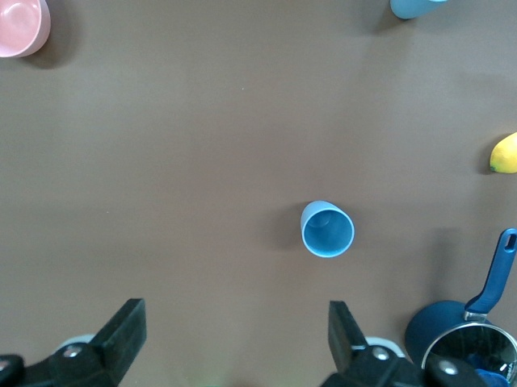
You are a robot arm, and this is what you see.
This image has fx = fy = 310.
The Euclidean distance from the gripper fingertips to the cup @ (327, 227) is forty-two centimetres.
